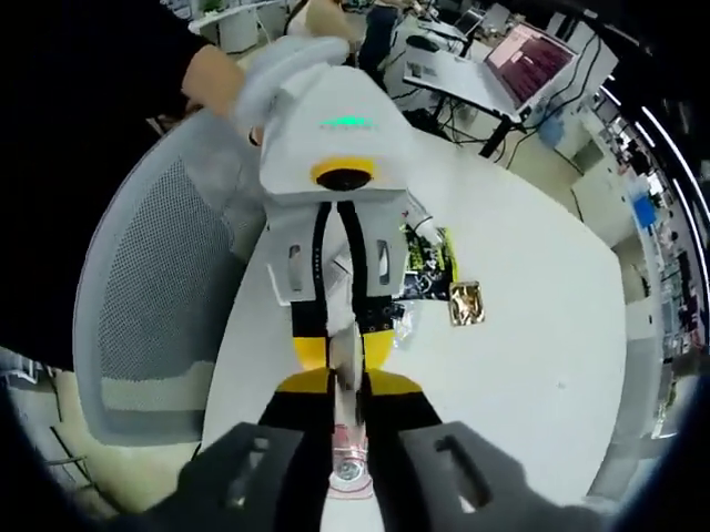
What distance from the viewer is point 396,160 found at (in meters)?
0.08

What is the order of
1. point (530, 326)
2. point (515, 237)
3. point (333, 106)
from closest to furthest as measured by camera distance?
point (333, 106)
point (530, 326)
point (515, 237)

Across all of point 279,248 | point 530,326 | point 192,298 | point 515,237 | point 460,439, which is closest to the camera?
point 460,439

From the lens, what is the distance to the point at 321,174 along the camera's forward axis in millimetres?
85

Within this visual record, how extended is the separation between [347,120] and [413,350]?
10.76 inches

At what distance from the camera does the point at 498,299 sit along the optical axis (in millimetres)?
317

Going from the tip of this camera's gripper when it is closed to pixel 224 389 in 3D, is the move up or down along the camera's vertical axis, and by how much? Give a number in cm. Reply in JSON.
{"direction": "down", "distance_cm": 9.9}

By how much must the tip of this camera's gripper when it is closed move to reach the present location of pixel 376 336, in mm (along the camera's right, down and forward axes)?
(3, -12, 11)

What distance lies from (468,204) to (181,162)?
0.45 metres

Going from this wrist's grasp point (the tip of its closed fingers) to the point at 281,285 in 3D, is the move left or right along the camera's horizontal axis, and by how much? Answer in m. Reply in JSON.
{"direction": "left", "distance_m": 0.053}

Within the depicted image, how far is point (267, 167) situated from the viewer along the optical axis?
0.08 metres

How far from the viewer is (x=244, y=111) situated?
74 millimetres

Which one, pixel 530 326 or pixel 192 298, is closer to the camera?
pixel 192 298

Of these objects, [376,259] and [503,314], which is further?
[503,314]

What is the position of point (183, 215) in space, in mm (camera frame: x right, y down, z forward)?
(-211, -63, 232)

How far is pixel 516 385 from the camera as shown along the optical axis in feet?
0.89

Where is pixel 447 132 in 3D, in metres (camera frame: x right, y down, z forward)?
(0.737, -1.035, 1.491)

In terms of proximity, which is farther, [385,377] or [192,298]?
[192,298]

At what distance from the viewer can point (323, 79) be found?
0.07 meters

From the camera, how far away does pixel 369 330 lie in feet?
0.45

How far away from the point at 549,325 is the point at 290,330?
0.45m

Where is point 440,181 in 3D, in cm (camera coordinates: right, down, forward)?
(16.1, -15.4, 38.5)

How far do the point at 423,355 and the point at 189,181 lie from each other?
1.202 feet

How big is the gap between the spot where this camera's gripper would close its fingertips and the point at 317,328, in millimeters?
37

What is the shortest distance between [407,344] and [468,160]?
402mm

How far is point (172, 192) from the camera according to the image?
0.20m

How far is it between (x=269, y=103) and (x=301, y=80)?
0.055ft
